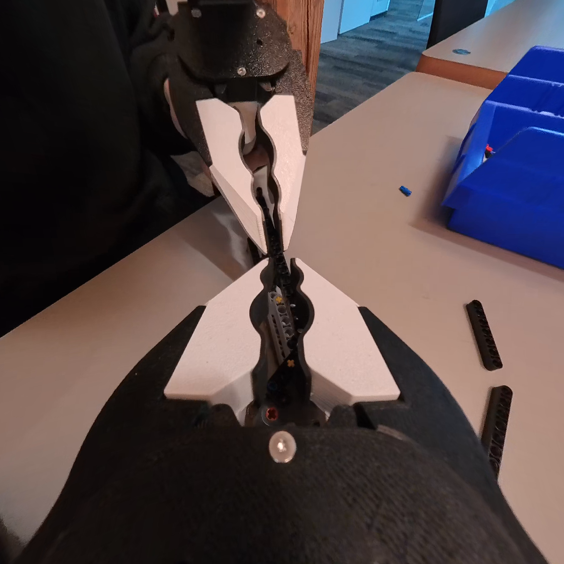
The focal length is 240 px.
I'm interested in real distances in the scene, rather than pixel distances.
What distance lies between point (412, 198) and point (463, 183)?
2.88 inches

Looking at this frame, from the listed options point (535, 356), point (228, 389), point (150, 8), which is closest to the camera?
point (228, 389)

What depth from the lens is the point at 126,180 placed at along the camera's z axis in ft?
0.786

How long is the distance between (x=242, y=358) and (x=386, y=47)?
4165 mm

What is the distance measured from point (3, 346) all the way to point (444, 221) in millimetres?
413

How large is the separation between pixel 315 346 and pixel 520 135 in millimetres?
214

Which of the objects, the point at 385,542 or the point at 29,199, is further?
the point at 29,199

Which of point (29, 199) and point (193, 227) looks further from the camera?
point (193, 227)

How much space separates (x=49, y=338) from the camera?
185 mm

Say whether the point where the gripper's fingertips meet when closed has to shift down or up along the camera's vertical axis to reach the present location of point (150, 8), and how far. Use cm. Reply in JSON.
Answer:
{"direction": "up", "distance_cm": 26.6}

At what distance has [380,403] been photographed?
62mm

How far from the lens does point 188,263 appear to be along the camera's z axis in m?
0.226

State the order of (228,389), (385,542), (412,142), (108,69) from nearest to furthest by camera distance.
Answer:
1. (385,542)
2. (228,389)
3. (108,69)
4. (412,142)

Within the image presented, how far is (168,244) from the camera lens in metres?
0.238

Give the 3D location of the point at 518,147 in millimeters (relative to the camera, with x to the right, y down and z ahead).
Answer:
(169, -96, 169)

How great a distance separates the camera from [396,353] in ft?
0.247

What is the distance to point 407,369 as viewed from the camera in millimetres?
70

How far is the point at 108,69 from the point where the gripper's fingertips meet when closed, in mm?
229

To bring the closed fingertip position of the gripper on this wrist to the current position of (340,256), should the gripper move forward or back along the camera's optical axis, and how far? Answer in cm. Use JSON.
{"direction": "forward", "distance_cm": 7.8}

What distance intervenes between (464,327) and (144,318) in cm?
26.1

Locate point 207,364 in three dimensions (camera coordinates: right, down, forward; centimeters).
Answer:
(-2.2, 2.5, 7.1)

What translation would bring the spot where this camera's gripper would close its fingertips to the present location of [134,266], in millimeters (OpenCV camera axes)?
(-139, 0, 70)

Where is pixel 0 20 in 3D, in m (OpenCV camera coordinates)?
(-0.171, -0.159, 0.144)

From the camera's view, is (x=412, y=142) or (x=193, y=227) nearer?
(x=193, y=227)

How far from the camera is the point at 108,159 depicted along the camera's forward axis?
0.723 ft

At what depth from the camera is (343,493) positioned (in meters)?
0.043

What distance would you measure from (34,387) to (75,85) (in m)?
0.229
